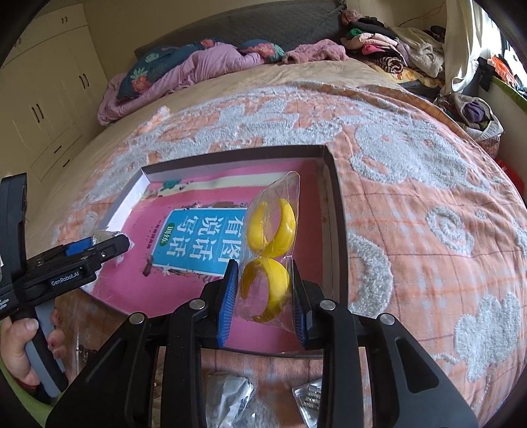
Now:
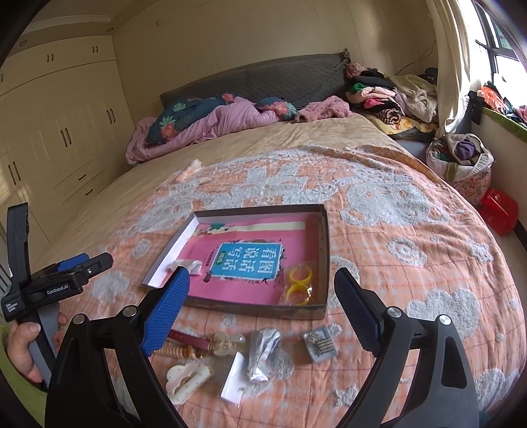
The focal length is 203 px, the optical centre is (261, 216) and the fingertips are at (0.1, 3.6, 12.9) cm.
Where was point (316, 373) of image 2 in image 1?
out of view
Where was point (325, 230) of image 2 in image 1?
[332, 186]
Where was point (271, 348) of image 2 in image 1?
[238, 412]
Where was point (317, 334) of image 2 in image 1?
[317, 388]
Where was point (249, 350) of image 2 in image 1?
[205, 403]
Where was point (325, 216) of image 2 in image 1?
[330, 163]
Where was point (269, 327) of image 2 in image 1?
[236, 370]
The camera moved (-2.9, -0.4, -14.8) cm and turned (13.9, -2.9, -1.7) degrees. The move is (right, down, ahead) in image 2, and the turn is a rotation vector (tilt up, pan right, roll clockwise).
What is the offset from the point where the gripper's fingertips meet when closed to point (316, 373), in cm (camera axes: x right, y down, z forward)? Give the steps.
Match in image 1: out of view, so can't triangulate
Depth ≈ 18.0 cm
Right of the camera ≈ 6.5 cm
Down from the camera ≈ 18.7 cm
From the fingertips = (right, down, depth) - fingertips = (6.5, 18.7, 18.0) - (0.1, 3.6, 12.9) = (6.4, 15.1, 5.1) cm
Between the fingers? no
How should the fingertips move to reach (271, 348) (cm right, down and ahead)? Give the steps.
Match in image 1: (238, 412)
Lens distortion: too large to triangulate
Depth ≈ 20.4 cm
Right of the camera ≈ 1.2 cm
Down from the camera ≈ 15.7 cm
From the fingertips = (right, down, depth) - fingertips = (1.2, 15.7, 20.4) - (0.1, 3.6, 12.9) = (1.1, 12.1, 7.5) cm
Between the fingers? no
